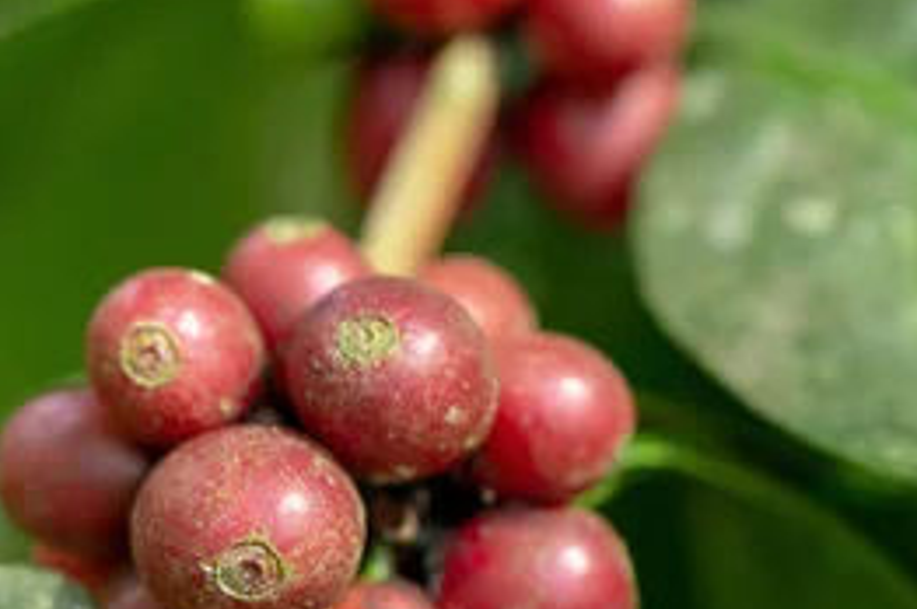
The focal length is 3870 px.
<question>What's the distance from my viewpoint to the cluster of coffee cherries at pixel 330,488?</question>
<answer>233 millimetres</answer>
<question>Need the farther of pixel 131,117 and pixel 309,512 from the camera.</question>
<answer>Pixel 131,117</answer>
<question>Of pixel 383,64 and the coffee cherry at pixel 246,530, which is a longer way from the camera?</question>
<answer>Pixel 383,64</answer>
